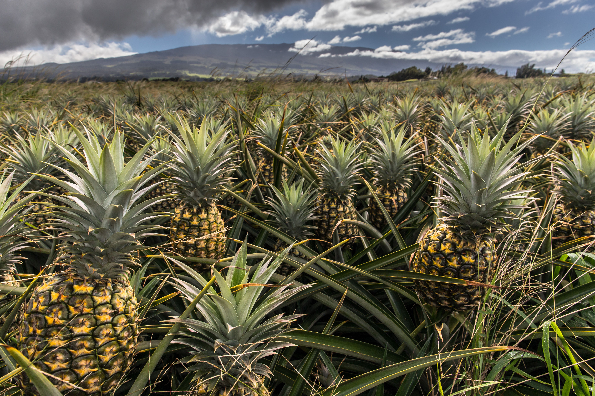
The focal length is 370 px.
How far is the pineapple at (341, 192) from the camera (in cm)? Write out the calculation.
Opposite edges: (350, 141), (346, 248)
Real span ≈ 24.6 cm
Span in the image = √((350 - 346)² + (248 - 141)²) = 107 px
Distance = focal length · real span / span in the image = 370 · 24.6 / 107 = 85.1 cm
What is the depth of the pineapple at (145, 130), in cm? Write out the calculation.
Opposite edges: (125, 122), (162, 122)
Real span ≈ 10.5 cm
Span in the image = 162 - 125 = 37 px
Distance = focal length · real span / span in the image = 370 · 10.5 / 37 = 105.0 cm
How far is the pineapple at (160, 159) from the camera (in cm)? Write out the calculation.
Opposite edges: (156, 138), (166, 211)
Real span ≈ 18.7 cm
Span in the image = √((166 - 156)² + (211 - 138)²) = 74 px
Distance = focal length · real span / span in the image = 370 · 18.7 / 74 = 93.5 cm
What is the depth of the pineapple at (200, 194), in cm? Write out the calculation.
Opposite edges: (205, 117), (199, 257)
Real span ≈ 27.4 cm
Span in the image = √((205 - 199)² + (257 - 117)²) = 140 px
Distance = focal length · real span / span in the image = 370 · 27.4 / 140 = 72.4 cm
